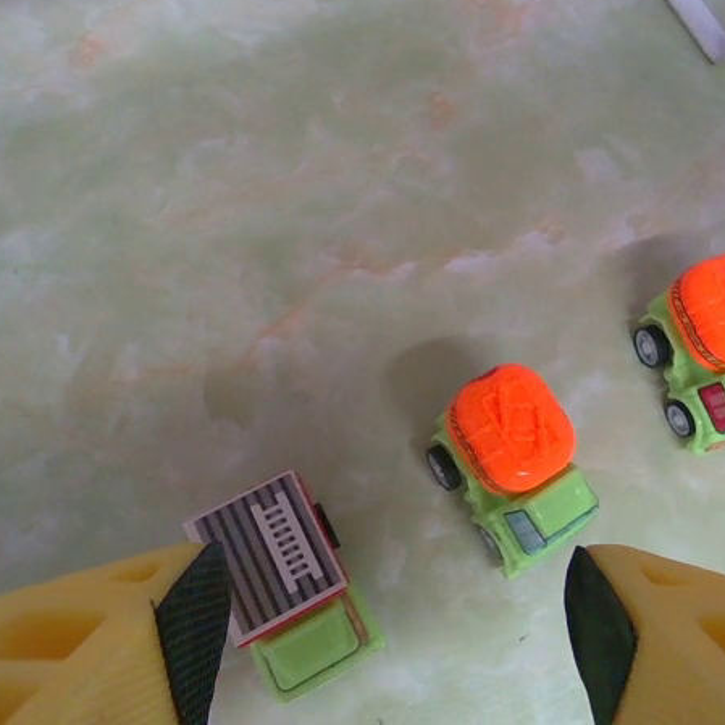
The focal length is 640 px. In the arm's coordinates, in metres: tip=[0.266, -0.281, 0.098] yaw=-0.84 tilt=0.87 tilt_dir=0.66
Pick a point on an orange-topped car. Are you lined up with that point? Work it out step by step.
Orange-topped car: pixel (717, 330)
Spot straight below the gripper: (374, 550)
Error right in the image ≈ 0.086 m
Error up in the image ≈ 0.054 m
Image right, in the arm's axes = (cos(yaw), sin(yaw)) = (cos(-0.84), sin(-0.84)) = (0.667, -0.745)
Image up, in the arm's axes = (-sin(yaw), cos(yaw)) = (0.745, 0.667)
Move = error right × image right + error up × image up = 0.086 × (0.667, -0.745) + 0.054 × (0.745, 0.667) = (0.098, -0.028) m
Target = tip + move = (0.266, -0.281) + (0.098, -0.028) = (0.364, -0.309) m
Distance to move = √(0.098² + (-0.028)²) = 0.102 m
Lined up (within 0.02 m)? 0.102 ≥ 0.02, so no
